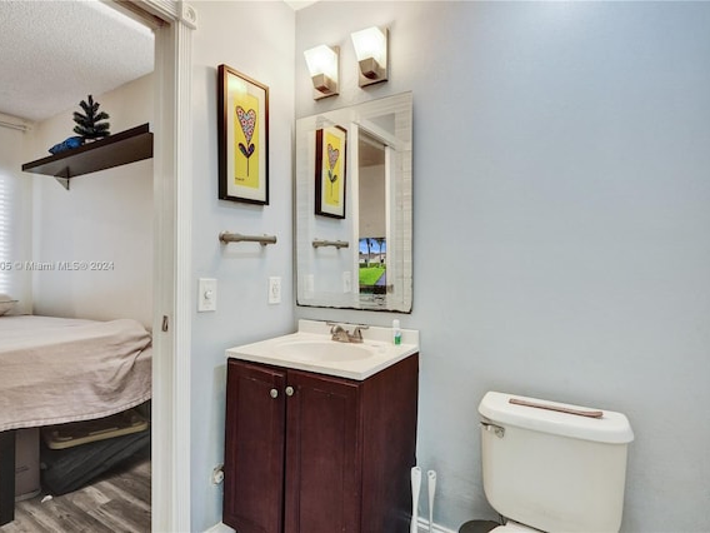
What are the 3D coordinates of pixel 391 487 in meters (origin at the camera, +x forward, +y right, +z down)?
(1.35, 0.13, 0.78)

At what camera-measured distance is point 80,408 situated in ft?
6.11

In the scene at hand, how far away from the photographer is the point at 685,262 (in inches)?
44.7

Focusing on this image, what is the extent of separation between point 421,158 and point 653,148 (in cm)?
76

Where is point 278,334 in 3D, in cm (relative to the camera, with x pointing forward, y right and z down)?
(182, -37, 32)

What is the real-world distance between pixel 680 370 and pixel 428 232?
91cm

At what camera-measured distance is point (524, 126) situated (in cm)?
137

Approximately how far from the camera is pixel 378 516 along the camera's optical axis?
126cm

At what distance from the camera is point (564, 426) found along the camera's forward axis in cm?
111

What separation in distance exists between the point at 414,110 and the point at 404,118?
5 centimetres

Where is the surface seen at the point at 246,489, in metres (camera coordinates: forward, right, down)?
(1.42, -0.40, 0.83)

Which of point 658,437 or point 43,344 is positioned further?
point 43,344

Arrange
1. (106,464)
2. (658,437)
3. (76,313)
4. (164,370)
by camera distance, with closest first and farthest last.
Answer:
1. (658,437)
2. (164,370)
3. (106,464)
4. (76,313)

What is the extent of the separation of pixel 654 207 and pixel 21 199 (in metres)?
4.32

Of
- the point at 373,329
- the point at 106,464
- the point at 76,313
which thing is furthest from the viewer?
the point at 76,313

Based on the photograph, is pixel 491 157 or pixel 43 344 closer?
pixel 491 157

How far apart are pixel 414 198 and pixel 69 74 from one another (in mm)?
2574

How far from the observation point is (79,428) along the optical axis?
2122 millimetres

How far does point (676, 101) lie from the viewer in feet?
3.76

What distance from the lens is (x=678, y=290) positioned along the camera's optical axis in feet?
3.76

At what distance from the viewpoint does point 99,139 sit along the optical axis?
2371 millimetres

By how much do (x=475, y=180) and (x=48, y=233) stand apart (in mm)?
3516
